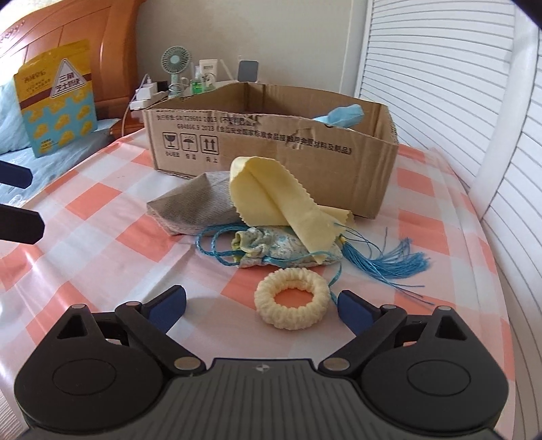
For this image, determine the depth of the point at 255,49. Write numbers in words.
Seventy-eight centimetres
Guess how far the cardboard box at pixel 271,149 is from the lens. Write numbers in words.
Twenty centimetres
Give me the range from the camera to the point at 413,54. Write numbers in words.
Forty-three centimetres
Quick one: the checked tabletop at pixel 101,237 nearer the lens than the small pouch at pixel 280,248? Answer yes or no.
No
